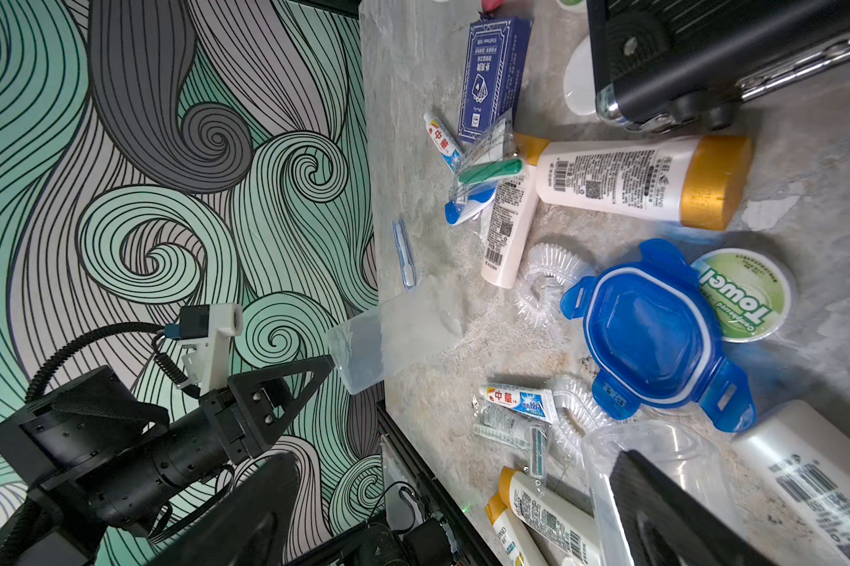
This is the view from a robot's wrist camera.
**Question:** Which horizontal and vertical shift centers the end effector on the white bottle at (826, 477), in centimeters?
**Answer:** Right: 16.0 centimetres, down: 4.2 centimetres

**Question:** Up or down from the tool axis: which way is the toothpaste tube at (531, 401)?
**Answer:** Down

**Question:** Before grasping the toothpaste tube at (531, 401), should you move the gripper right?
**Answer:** Yes

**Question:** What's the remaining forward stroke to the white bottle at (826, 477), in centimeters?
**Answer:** About 2.8 centimetres

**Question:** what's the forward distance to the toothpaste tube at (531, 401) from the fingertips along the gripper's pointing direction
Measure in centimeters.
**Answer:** About 15.8 centimetres

